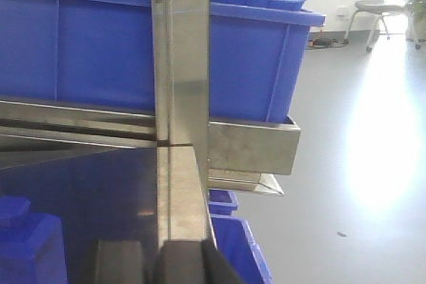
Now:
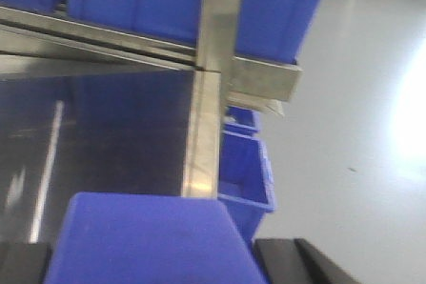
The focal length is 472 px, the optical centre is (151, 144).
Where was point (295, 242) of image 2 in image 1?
on the gripper
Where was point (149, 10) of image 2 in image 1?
[80, 71]
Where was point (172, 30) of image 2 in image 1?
[117, 95]
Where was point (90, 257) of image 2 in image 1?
out of view
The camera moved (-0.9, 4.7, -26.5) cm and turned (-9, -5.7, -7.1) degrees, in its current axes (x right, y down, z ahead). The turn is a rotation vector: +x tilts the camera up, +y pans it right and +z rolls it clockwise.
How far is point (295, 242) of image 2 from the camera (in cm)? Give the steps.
In image 1: it moves with the camera, so can't triangulate
Depth ≈ 11.1 cm
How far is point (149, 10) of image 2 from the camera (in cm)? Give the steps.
In image 1: (80, 71)
Lens distortion: small
With the camera's turn undone = (80, 71) rotated by (9, 5.7, 7.1) degrees = (140, -12)
Parallax in y = -12 − 10 = -22 px
Pixels from centre = -12 − 144 = -156 px
Depth = (focal length × move down − pixels from centre × move ahead) / parallax = (472 × 4.7 − (-156) × (-26.5)) / (-22) = (2218.4 − 4134) / (-22) = -1915.6 / (-22) = 87.1 cm
